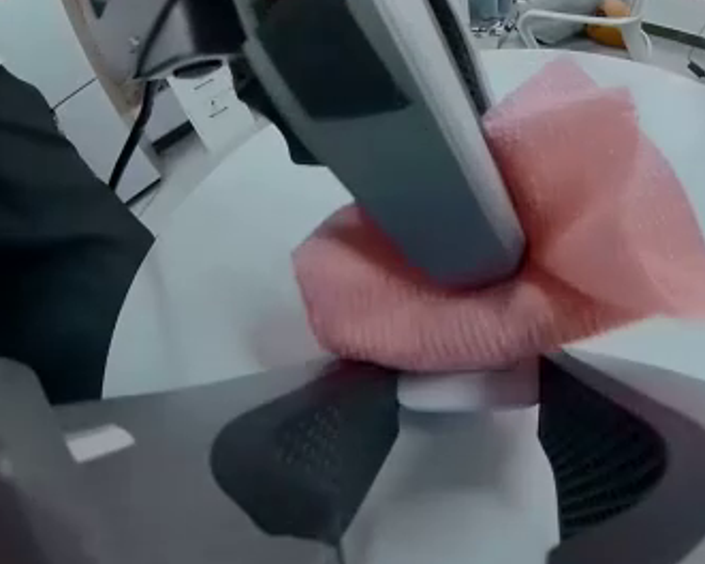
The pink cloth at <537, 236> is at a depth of 7.9 centimeters.
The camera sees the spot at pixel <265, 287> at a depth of 18.4 centimeters.
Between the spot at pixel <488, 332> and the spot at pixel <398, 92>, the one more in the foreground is the spot at pixel <398, 92>.
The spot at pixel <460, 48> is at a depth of 8.6 centimeters.
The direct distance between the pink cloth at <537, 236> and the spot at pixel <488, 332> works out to 3.2 centimeters.
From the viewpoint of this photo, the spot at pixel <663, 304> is 5.5 centimeters away.
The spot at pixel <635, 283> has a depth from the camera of 5.9 centimeters.
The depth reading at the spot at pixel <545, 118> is 6.9 centimeters.
